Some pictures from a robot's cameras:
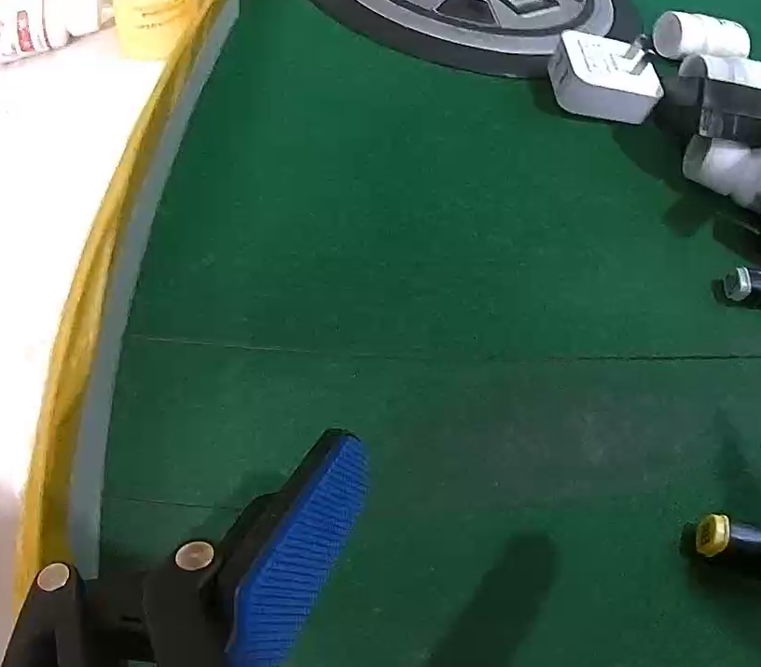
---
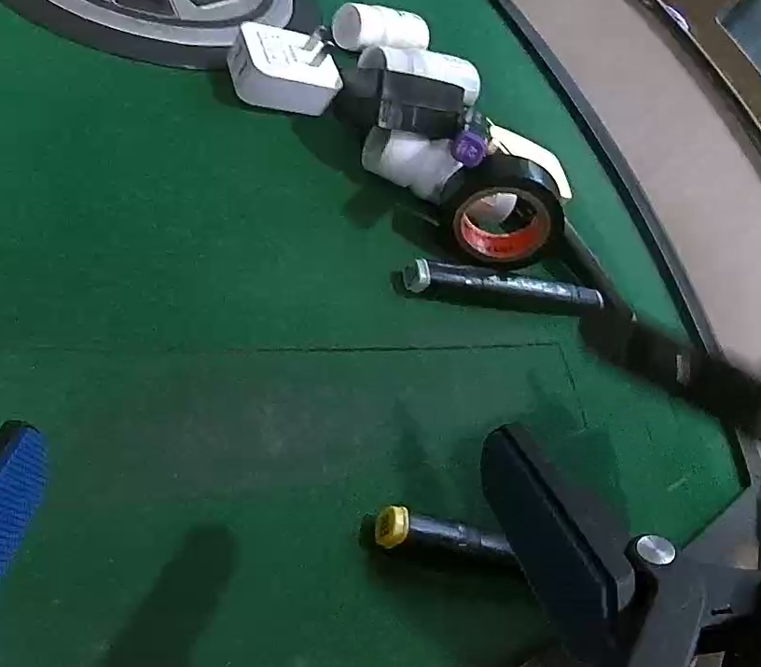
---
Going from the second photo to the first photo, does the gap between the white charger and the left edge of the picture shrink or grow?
grow

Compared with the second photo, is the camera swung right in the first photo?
no

